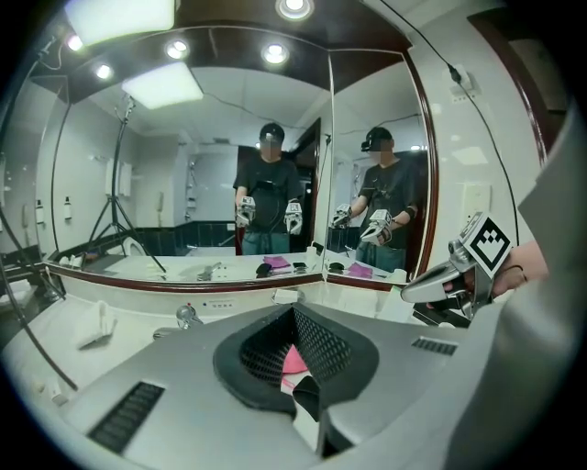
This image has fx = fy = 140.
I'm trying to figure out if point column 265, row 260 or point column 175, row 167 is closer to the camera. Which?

point column 265, row 260

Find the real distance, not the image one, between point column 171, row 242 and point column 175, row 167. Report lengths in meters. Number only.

0.97

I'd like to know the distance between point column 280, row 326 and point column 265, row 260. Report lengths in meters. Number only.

0.84

